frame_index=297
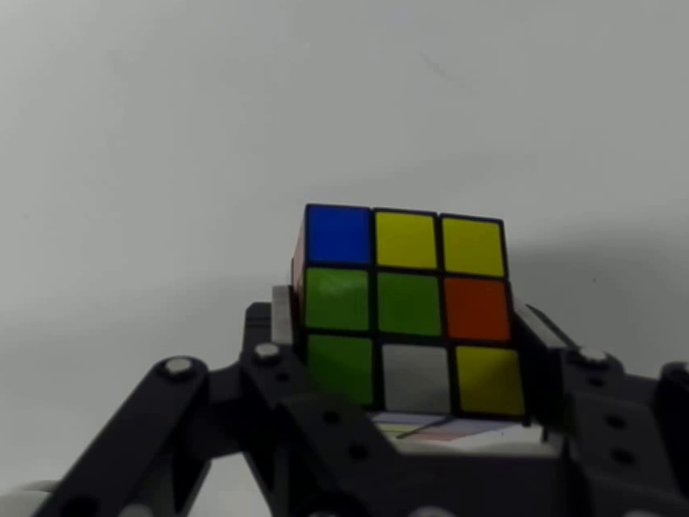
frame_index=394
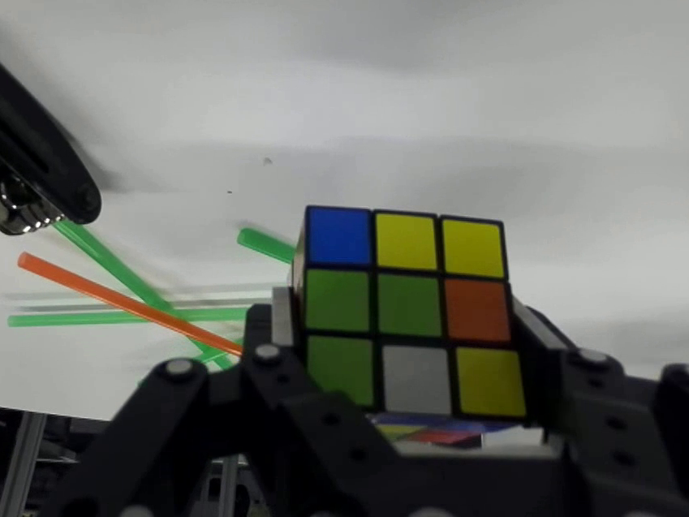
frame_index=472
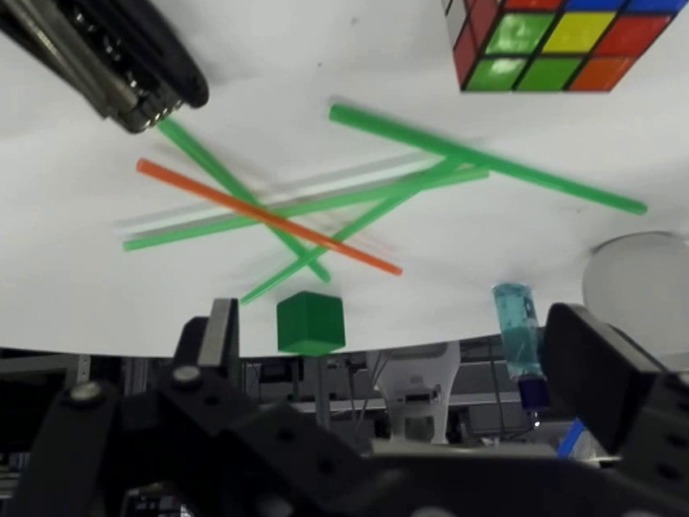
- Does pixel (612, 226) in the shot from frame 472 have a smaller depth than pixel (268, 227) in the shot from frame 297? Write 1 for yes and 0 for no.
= 0
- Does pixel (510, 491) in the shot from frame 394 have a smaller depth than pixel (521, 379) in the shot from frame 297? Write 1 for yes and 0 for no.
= 1
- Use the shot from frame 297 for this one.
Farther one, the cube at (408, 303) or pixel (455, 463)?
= cube at (408, 303)
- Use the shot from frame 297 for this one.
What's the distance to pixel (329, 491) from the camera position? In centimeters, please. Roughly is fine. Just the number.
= 8
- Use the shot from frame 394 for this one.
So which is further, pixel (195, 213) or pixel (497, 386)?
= pixel (195, 213)
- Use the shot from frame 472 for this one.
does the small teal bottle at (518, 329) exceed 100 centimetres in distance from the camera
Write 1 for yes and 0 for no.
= 0
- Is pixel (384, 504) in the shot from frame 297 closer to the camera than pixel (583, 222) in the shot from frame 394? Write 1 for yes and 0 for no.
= 1
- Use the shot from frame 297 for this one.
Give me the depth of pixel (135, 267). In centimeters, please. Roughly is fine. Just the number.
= 28
